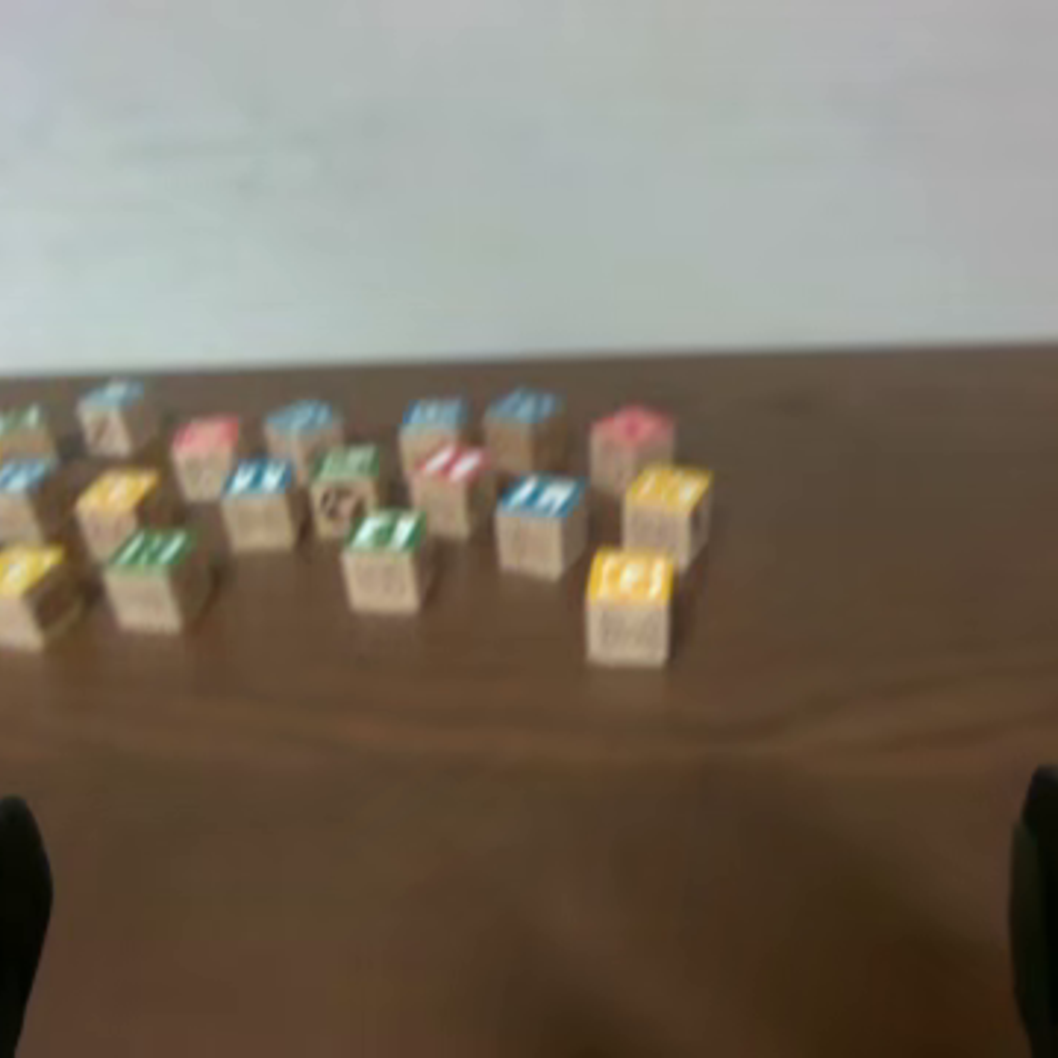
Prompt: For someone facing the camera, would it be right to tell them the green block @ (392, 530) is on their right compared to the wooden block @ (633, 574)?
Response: Yes.

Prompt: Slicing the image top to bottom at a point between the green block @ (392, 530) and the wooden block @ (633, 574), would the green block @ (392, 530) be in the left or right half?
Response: Left.

